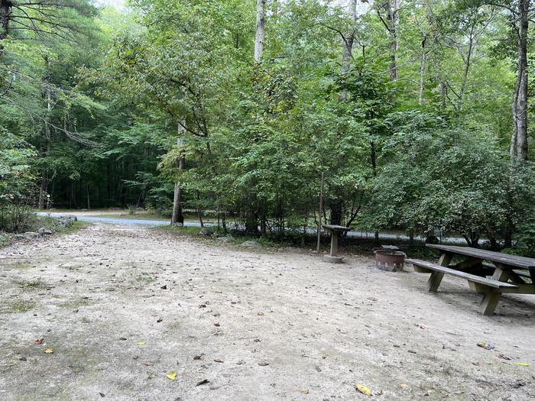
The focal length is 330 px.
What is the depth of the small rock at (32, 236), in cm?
736.7
